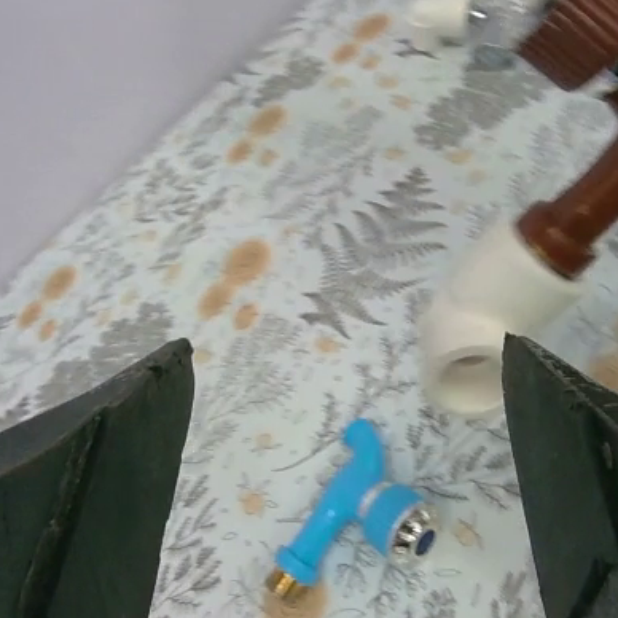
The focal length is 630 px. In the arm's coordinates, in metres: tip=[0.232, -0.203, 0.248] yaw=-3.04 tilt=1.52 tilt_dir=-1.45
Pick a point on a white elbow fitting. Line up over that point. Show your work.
White elbow fitting: at (489, 324)
Spot straight below the gripper: (529, 566)
Offset right in the image ≈ 0.028 m, after correcting for the viewing angle (in raw pixels, the point is left of the landing spot)
Offset up in the image ≈ 0.027 m
Image right, in the arm's axes = (cos(yaw), sin(yaw)) = (cos(-3.04), sin(-3.04)) = (-0.995, -0.101)
Image up, in the arm's axes = (-sin(yaw), cos(yaw)) = (0.101, -0.995)
Move = offset right * image right + offset up * image up = 0.028 * (-0.995, -0.101) + 0.027 * (0.101, -0.995) = (-0.025, -0.030) m
Target = tip + move = (0.232, -0.203) + (-0.025, -0.030) = (0.207, -0.233) m
Distance to move = sqrt((-0.025)^2 + (-0.030)^2) = 0.039 m
Already lined up (within 0.02 m)? 0.039 >= 0.02, so no
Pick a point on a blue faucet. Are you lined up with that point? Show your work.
Blue faucet: at (338, 505)
Spot straight below the gripper: (529, 566)
Offset right in the image ≈ -0.098 m
Offset up in the image ≈ 0.037 m
Image right, in the arm's axes = (cos(yaw), sin(yaw)) = (cos(-3.04), sin(-3.04)) = (-0.995, -0.101)
Image up, in the arm's axes = (-sin(yaw), cos(yaw)) = (0.101, -0.995)
Move = offset right * image right + offset up * image up = -0.098 * (-0.995, -0.101) + 0.037 * (0.101, -0.995) = (0.101, -0.027) m
Target = tip + move = (0.232, -0.203) + (0.101, -0.027) = (0.333, -0.230) m
Distance to move = sqrt(0.101^2 + (-0.027)^2) = 0.105 m
Lined up (within 0.02 m)? 0.105 >= 0.02, so no
